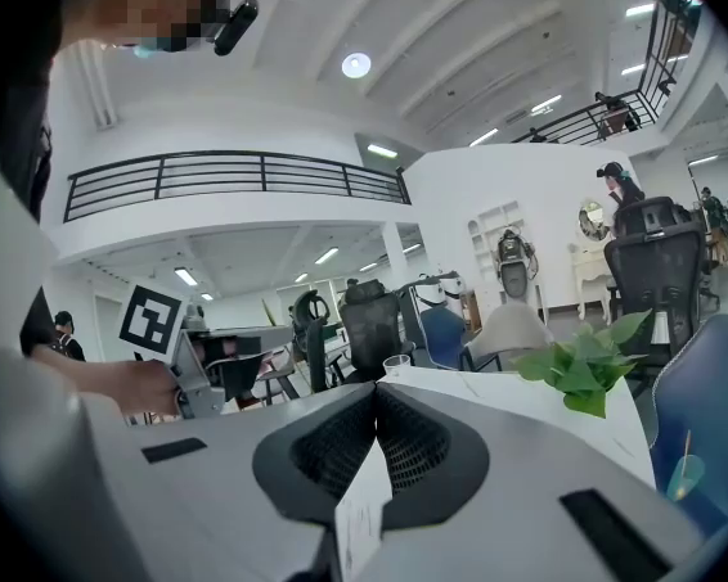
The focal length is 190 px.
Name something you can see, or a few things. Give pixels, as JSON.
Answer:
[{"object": "clear cup", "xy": [395, 364]}]

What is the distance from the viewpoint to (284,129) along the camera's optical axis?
9.090 feet

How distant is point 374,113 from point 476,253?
4.174 metres

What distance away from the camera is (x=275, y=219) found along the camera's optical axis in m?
2.346

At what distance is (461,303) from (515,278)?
91.4cm

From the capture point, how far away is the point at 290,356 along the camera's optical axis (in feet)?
5.709

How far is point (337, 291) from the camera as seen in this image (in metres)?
6.888

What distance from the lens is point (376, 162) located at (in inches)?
197.09

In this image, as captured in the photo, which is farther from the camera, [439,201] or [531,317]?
[439,201]

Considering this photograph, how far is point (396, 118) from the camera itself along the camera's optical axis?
4.180 metres

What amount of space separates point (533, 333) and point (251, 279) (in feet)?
19.199

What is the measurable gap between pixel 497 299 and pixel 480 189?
180.2cm

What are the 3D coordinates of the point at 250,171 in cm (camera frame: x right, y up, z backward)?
(-164.7, 168.8, -233.2)

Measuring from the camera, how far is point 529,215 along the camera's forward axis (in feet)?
6.945

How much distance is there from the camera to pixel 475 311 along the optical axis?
2686 mm

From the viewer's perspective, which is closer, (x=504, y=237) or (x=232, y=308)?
(x=504, y=237)

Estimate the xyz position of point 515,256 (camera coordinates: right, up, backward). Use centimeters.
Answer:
(209.8, 48.9, -223.8)

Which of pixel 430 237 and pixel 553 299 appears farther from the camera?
pixel 430 237
